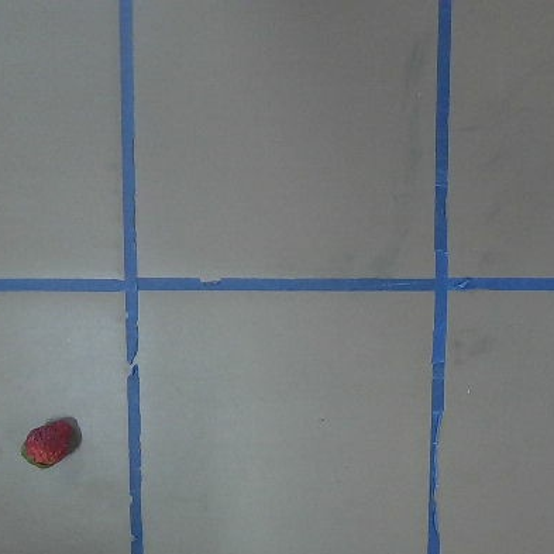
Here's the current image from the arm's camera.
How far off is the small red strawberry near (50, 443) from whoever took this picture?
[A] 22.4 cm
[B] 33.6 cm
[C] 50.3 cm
[C]
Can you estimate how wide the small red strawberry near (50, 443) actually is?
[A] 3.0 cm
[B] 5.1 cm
[A]
